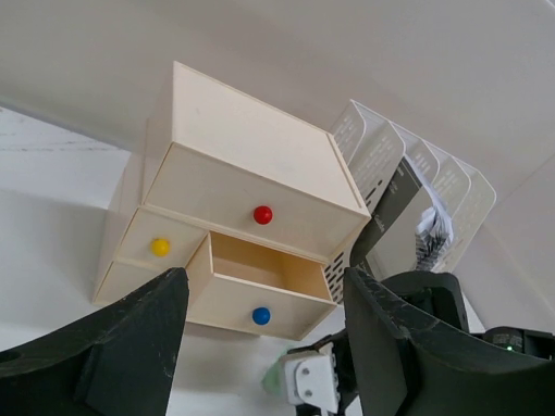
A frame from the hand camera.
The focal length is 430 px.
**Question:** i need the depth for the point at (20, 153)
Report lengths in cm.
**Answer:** Approximately 59 cm.

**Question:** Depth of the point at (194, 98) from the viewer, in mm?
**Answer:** 444 mm.

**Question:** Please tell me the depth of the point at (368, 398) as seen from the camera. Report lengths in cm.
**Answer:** Close to 10 cm.

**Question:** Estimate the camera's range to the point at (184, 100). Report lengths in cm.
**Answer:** Its depth is about 43 cm.

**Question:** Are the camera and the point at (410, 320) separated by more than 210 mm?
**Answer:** no

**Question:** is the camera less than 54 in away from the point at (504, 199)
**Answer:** yes

